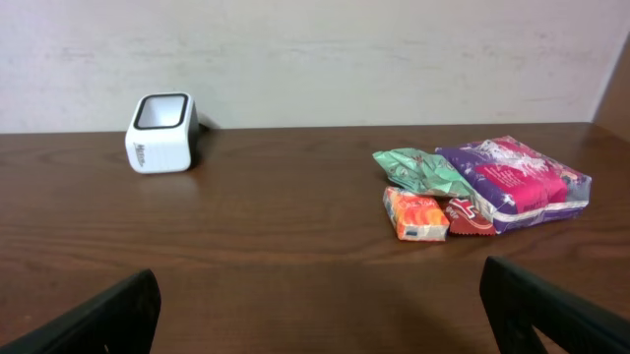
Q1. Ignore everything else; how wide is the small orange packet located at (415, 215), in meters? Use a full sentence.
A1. To grasp the small orange packet located at (415, 215), the gripper must open about 0.066 meters.

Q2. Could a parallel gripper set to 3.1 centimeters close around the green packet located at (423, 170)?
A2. no

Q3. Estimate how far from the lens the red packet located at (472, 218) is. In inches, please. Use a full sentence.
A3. From the viewpoint of this photo, the red packet located at (472, 218) is 13.4 inches away.

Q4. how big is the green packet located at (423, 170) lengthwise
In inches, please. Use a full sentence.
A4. The actual length of the green packet located at (423, 170) is close to 4.4 inches.

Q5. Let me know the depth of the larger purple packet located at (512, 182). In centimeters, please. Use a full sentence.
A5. Relative to the camera, the larger purple packet located at (512, 182) sits at a depth of 33.9 centimeters.

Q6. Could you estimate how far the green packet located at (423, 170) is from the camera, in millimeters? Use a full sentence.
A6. From the viewpoint of this photo, the green packet located at (423, 170) is 367 millimeters away.

